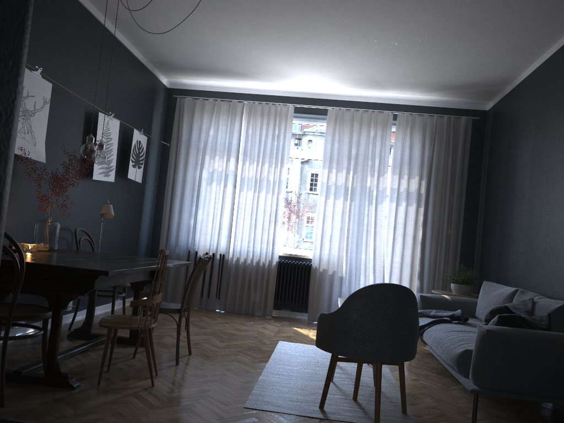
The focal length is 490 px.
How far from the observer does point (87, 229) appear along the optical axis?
194 inches

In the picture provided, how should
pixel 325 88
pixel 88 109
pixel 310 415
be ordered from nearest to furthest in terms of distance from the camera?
pixel 310 415 → pixel 88 109 → pixel 325 88

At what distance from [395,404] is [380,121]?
13.2 feet

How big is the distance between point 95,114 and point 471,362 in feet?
13.3

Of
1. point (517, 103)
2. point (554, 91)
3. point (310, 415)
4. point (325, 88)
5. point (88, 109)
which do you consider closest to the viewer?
point (310, 415)

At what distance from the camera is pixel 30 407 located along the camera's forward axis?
8.26 feet

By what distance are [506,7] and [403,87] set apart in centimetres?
213

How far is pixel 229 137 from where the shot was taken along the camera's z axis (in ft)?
21.2

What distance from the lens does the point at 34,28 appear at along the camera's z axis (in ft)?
12.5

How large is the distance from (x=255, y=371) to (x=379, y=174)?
3.40 m

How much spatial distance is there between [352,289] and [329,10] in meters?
3.38

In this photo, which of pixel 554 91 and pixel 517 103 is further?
pixel 517 103

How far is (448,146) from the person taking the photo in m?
6.19

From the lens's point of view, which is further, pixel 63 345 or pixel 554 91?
pixel 554 91

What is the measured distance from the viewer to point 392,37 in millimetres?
4593

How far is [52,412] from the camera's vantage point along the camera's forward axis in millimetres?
2489

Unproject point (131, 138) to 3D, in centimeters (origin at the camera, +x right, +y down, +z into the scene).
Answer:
(-178, -96, 578)

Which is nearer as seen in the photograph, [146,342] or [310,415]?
[310,415]

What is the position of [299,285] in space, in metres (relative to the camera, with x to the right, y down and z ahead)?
(0.22, 0.85, 6.30)

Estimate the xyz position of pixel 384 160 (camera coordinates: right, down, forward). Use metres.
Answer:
(1.30, -0.76, 6.23)

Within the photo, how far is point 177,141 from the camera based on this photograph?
6.53m

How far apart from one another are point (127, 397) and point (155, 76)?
4567mm

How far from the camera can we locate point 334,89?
6.29m
